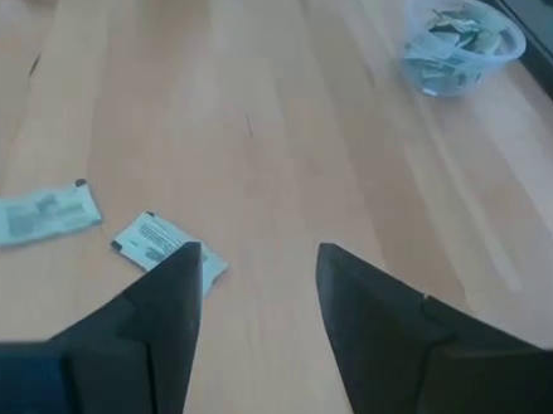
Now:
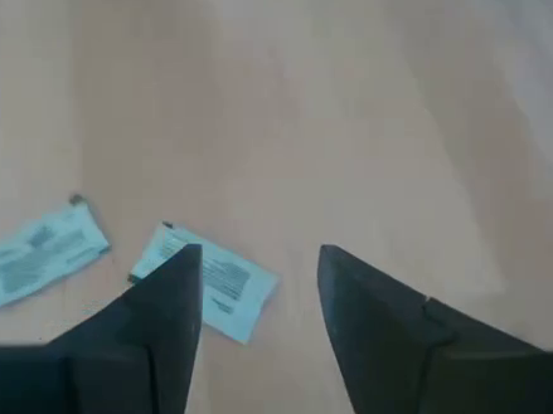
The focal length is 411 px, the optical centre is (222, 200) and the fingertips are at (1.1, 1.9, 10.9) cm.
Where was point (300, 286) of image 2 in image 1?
[243, 273]
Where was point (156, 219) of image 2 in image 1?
[142, 207]
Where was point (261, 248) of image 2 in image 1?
[218, 241]
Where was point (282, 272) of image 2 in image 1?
[231, 259]
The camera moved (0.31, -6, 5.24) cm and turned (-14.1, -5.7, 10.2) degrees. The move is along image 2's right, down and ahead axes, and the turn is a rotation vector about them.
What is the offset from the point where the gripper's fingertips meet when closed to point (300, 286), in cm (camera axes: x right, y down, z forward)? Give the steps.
Match in image 1: (243, 273)
Lens distortion: small
Corrected for the turn = (243, 273) rotated by (14.1, 5.7, -10.2) degrees = (287, 163)
Parallax in y = 163 - 286 = -123 px
Pixels from centre = 163 - 200 = -37 px
Depth = (focal length * move down - pixels from centre * move ahead) / parallax = (411 * (-6) - (-37) * 5.24) / (-123) = (-2466 - (-193.88)) / (-123) = -2272.12 / (-123) = 18.5 cm
Right of the camera = (x - centre x) * depth / focal length = (300 - 222) * 18.5 / 411 = 3.5 cm
Down from the camera = (y - centre y) * depth / focal length = (286 - 200) * 18.5 / 411 = 3.9 cm
Offset = (right, down, depth) - fingertips = (3.5, 3.9, 18.5) - (1.1, 1.9, 10.9) = (2.4, 2.0, 7.6) cm
Would closing now pinch that exact spot? no
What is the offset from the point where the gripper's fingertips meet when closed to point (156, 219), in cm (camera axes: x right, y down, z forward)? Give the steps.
Match in image 1: (142, 207)
Lens distortion: small
Corrected for the turn = (142, 207) rotated by (14.1, 5.7, -10.2) degrees = (176, 116)
Parallax in y = 116 - 219 = -103 px
Pixels from centre = 116 - 200 = -84 px
Depth = (focal length * move down - pixels from centre * move ahead) / parallax = (411 * (-6) - (-84) * 5.24) / (-103) = (-2466 - (-440.16)) / (-103) = -2025.84 / (-103) = 19.7 cm
Right of the camera = (x - centre x) * depth / focal length = (156 - 222) * 19.7 / 411 = -3.2 cm
Down from the camera = (y - centre y) * depth / focal length = (219 - 200) * 19.7 / 411 = 0.9 cm
Offset = (right, down, depth) - fingertips = (-3.2, 0.9, 19.7) - (1.1, 1.9, 10.9) = (-4.3, -1.0, 8.8) cm
Would closing now pinch that exact spot? no
